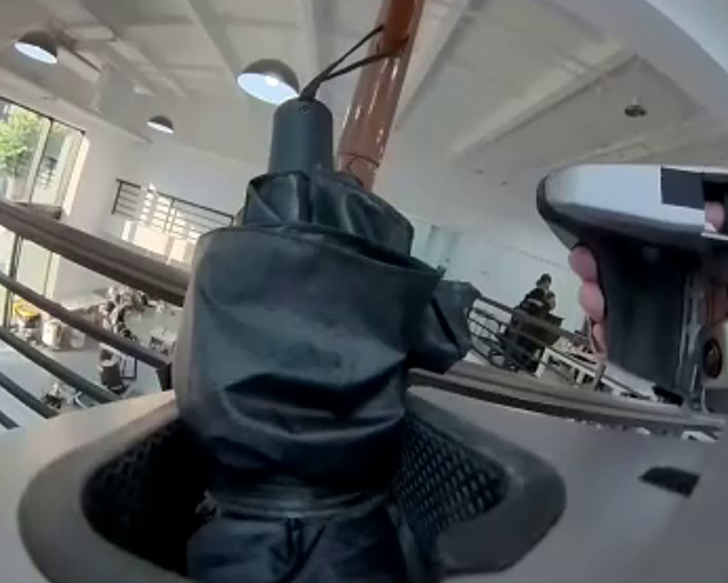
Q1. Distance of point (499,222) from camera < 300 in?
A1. Yep.

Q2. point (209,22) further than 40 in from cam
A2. Yep.

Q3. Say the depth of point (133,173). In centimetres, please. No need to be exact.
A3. Around 488 cm.

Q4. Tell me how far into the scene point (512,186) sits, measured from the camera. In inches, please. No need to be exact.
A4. Around 228 in.

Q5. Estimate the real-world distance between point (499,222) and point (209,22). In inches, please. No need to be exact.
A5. Around 229 in.

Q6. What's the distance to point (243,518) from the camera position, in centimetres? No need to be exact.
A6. Around 8 cm.

